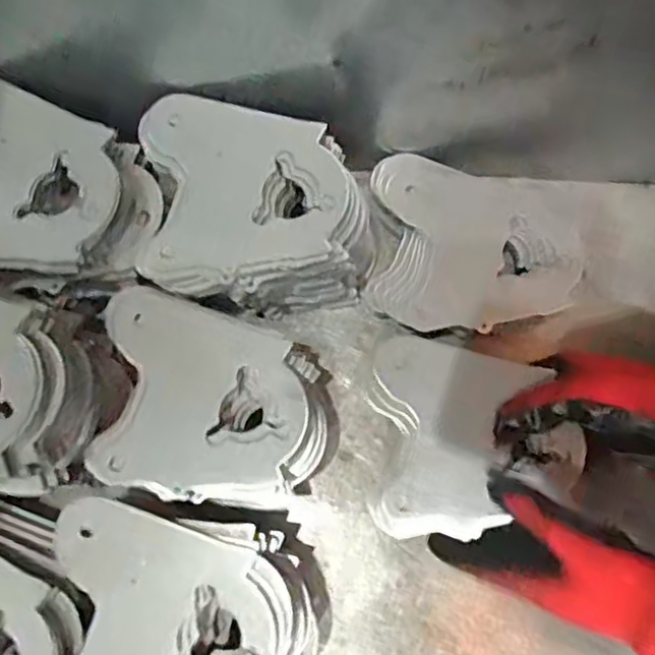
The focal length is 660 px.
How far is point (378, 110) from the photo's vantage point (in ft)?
1.577

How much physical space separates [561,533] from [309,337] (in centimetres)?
24.5

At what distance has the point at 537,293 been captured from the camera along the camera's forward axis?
1.612 ft

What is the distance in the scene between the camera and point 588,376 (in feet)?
1.417

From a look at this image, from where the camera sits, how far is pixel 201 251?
44.1 centimetres

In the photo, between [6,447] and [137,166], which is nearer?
[6,447]

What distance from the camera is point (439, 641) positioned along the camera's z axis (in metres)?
0.480

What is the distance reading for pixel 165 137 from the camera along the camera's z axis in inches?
18.42

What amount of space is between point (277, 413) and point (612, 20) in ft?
1.031

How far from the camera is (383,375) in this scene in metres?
0.486

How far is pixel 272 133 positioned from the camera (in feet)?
1.500

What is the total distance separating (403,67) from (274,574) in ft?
1.099

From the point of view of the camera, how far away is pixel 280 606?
1.337 ft

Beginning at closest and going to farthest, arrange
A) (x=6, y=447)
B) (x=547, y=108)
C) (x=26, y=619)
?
(x=6, y=447) < (x=26, y=619) < (x=547, y=108)

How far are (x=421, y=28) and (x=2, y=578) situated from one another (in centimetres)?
43.1

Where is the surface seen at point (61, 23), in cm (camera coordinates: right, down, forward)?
(-17.2, -19.6, 42.3)

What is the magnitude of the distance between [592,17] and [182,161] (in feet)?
0.896

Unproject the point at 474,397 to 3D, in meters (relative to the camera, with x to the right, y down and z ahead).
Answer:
(0.104, 0.049, 0.465)

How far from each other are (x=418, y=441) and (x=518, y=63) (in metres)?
0.259

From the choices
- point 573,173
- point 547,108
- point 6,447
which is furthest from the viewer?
point 573,173

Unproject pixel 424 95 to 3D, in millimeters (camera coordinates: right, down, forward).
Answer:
(68, -162, 459)

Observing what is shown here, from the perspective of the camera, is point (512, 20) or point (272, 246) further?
point (272, 246)

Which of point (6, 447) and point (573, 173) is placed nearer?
point (6, 447)
